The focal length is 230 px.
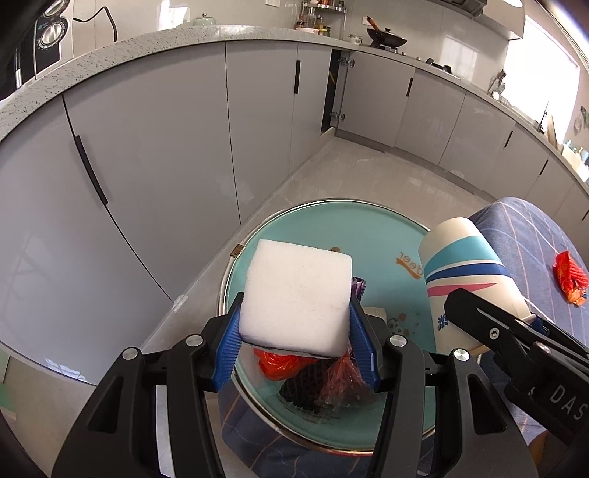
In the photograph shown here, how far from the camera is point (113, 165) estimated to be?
11.96 inches

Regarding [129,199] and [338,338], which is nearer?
[338,338]

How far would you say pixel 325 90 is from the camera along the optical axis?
103.2cm

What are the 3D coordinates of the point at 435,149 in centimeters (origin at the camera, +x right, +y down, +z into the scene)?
(104.1, -69.0, 134.7)

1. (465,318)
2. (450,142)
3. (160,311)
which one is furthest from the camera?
(450,142)

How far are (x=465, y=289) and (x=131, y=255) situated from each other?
582 mm

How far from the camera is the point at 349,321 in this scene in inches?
4.08

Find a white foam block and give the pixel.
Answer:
(296,294)

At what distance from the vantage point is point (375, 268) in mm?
272

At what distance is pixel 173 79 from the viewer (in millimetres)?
323

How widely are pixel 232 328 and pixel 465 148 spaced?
1.830m

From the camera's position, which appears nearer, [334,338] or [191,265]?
[334,338]

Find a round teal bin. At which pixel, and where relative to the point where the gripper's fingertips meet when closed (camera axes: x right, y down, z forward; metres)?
(368,235), offset (0.084, -0.042, 0.118)

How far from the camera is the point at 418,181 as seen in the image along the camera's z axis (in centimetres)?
139.8

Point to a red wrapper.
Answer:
[571,276]

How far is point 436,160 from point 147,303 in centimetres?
190.9

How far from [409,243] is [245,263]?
0.560 feet

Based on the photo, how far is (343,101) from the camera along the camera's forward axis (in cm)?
142.3

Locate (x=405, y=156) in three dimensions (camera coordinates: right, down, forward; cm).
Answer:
(85.7, -66.2, 152.8)

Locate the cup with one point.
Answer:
(468, 272)

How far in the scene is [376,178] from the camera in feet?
4.405
